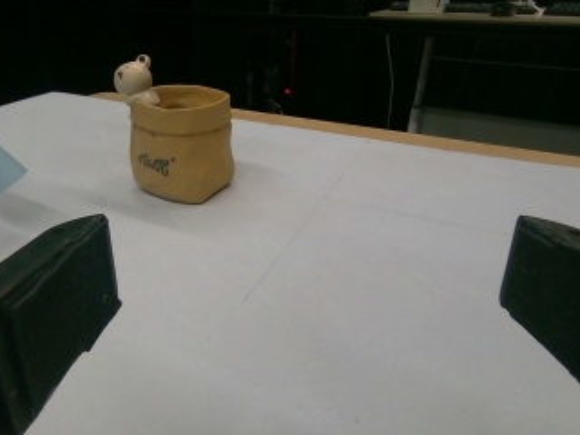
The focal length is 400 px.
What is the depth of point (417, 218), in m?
0.293
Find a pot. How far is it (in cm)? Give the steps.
Location: (180, 145)
Edge pixels: (131, 145), (231, 145)
Size in pixels = 231 − 131 = 100 px
Actual size ≈ 7.7 cm
Distance = focal length × actual size ÷ size in pixels = 400 × 7.7 ÷ 100 = 30.8 cm
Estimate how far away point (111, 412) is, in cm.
16.2
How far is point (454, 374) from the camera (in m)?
0.177
